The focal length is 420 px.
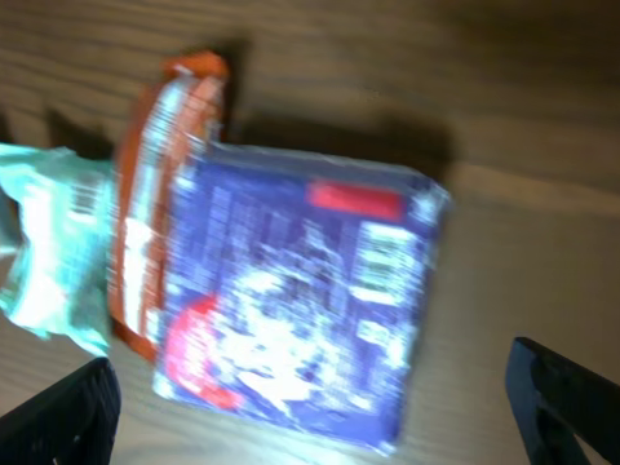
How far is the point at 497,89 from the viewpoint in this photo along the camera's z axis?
0.214m

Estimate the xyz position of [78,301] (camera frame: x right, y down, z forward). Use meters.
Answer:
(-0.133, 0.040, 0.236)

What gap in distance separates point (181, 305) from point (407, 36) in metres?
0.177

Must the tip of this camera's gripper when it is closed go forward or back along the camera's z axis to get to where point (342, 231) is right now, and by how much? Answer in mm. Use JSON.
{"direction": "forward", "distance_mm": 85}

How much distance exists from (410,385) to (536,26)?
0.659ft

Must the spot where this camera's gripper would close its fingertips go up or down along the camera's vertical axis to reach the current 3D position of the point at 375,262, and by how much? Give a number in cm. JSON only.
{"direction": "up", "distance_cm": 2.2}

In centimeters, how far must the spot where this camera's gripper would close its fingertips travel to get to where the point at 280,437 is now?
19.3

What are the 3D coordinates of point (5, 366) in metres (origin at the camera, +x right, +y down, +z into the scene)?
(-0.216, 0.095, 0.289)

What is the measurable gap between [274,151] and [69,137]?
137 millimetres

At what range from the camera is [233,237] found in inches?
7.42

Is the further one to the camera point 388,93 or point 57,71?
point 57,71

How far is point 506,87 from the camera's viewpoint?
213mm

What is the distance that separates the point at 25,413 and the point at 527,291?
22.7 centimetres

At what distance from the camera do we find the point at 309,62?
227 mm

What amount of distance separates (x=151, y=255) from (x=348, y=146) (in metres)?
0.122

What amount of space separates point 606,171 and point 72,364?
1.114 feet

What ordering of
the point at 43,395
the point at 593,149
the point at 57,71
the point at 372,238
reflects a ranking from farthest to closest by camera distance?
the point at 57,71, the point at 593,149, the point at 372,238, the point at 43,395

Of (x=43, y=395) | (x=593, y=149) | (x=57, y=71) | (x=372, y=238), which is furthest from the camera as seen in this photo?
(x=57, y=71)

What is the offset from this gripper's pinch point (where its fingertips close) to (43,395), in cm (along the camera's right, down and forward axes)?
(-4.6, -0.5, -2.0)

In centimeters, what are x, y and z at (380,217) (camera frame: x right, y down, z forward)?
(2.9, -0.6, 17.6)

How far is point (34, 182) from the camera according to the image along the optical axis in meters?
0.215

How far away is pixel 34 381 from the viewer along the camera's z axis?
0.942 ft

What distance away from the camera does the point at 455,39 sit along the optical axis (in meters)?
0.214

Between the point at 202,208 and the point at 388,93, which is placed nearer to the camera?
the point at 202,208

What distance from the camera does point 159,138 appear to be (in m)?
0.212

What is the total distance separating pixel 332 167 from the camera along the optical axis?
0.625 ft
